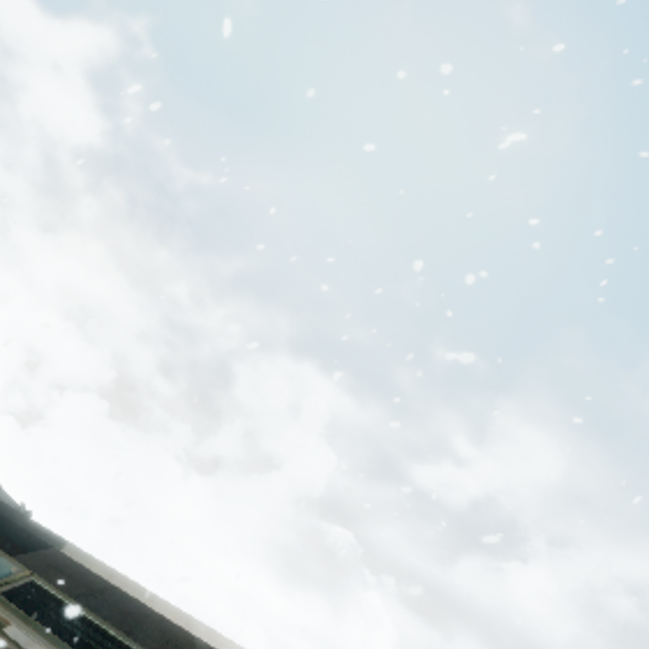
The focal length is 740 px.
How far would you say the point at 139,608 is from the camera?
428 inches

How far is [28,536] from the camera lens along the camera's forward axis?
12.1 m

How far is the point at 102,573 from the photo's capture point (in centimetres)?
1176

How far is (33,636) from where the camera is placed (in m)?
8.49

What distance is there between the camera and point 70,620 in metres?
13.9

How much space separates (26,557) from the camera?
1128 cm
